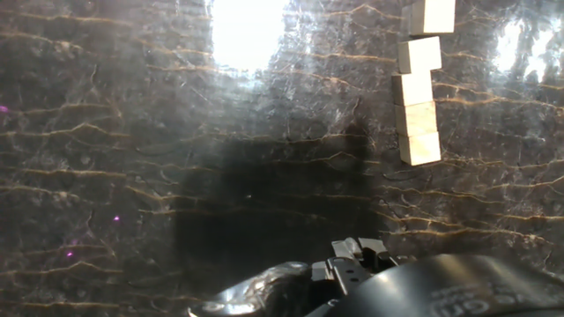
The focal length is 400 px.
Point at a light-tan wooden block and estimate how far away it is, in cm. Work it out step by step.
Position in the image: (419, 148)
Endpoints: (419, 136), (421, 164)
Size in the image = √((421 − 419)² + (164 − 136)²) = 28 px
True size ≈ 2.9 cm
Depth = focal length × true size / size in the image = 400 × 2.9 / 28 = 41.4 cm
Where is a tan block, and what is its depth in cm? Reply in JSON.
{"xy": [432, 16], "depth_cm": 37.1}
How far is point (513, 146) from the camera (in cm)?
43.7
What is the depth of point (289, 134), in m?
0.41
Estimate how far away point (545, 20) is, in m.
0.41
